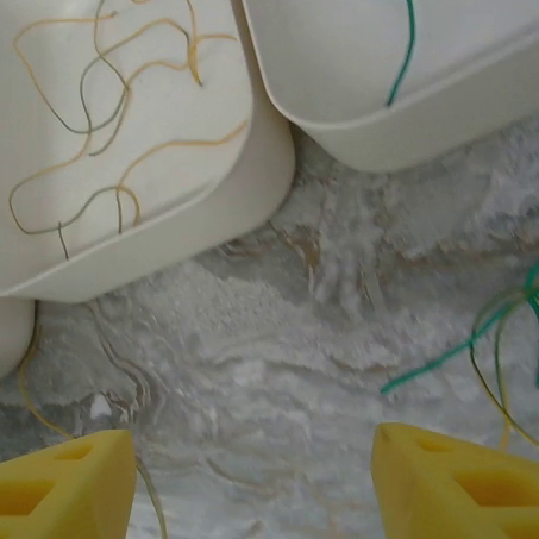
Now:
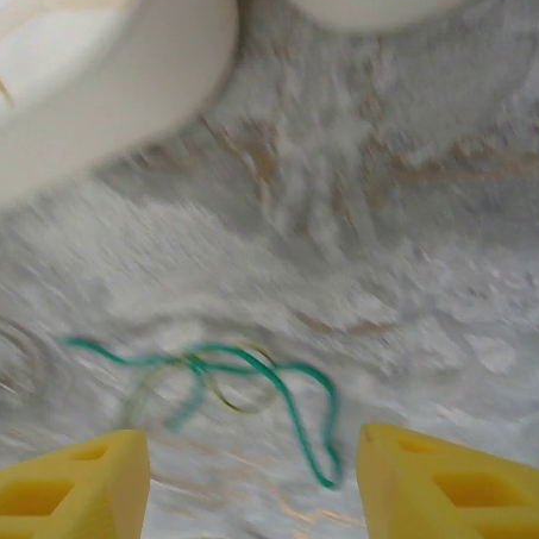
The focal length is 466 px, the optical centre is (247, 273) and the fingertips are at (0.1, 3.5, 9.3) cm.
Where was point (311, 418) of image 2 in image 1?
[338, 432]
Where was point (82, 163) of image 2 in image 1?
[187, 251]
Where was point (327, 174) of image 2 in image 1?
[353, 262]
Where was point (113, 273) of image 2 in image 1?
[203, 327]
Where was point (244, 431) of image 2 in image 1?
[290, 442]
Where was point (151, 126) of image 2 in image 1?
[237, 228]
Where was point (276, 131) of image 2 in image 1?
[319, 233]
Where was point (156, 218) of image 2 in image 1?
[235, 289]
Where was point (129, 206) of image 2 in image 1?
[216, 280]
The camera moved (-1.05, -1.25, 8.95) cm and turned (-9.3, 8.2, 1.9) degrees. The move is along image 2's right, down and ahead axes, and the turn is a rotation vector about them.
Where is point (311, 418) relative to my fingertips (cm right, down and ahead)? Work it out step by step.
Match in image 1: (338, 432)
Lens distortion: small
With the camera's turn undone = (338, 432) rotated by (9.3, -8.2, -1.9) degrees = (272, 347)
Parallax in y = 347 - 418 = -71 px
Pixels from centre = 347 - 273 = 74 px
Depth = (focal length * move down - pixels from centre * move ahead) / parallax = (466 * (-1.25) - 74 * 8.95) / (-71) = (-582.5 - 662.3) / (-71) = -1244.8 / (-71) = 17.5 cm
Right of the camera = (x - centre x) * depth / focal length = (311 - 247) * 17.5 / 466 = 2.4 cm
Down from the camera = (y - centre y) * depth / focal length = (418 - 273) * 17.5 / 466 = 5.4 cm
From the fingertips = (right, down, depth) - fingertips = (2.4, 5.4, 17.5) - (0.1, 3.5, 9.3) = (2.3, 1.9, 8.2) cm
If I closed now, would that point be between the fingertips? no
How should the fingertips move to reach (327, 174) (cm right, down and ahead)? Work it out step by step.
Match in image 1: (353, 262)
Lens distortion: small
With the camera's turn undone = (353, 262) rotated by (9.3, -8.2, -1.9) degrees = (284, 184)
Parallax in x = 284 - 327 = -43 px
Pixels from centre = 284 - 247 = 37 px
Depth = (focal length * move right - pixels from centre * move ahead) / parallax = (466 * (-1.05) - 37 * 8.95) / (-43) = (-489.3 - 331.15) / (-43) = -820.45 / (-43) = 19.1 cm
Right of the camera = (x - centre x) * depth / focal length = (327 - 247) * 19.1 / 466 = 3.3 cm
Down from the camera = (y - centre y) * depth / focal length = (174 - 273) * 19.1 / 466 = -4.1 cm
From the fingertips = (right, down, depth) - fingertips = (3.3, -4.1, 19.1) - (0.1, 3.5, 9.3) = (3.2, -7.6, 9.8) cm
If I closed now, would that point be between the fingertips? no
